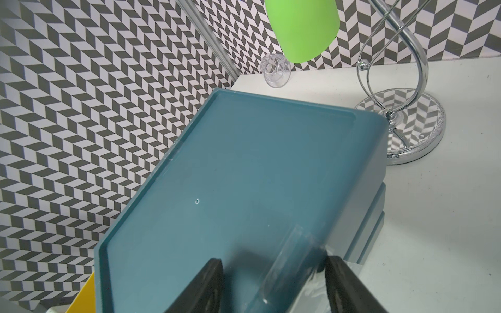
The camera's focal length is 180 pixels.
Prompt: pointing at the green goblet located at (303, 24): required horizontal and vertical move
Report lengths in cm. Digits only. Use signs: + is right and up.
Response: +5, +13

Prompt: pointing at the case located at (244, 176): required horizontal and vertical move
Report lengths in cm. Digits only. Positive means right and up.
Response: -1, +2

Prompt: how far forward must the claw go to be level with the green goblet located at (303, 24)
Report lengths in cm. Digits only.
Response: 20

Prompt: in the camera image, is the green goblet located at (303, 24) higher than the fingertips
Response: yes

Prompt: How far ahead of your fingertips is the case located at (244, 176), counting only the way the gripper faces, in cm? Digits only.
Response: 5

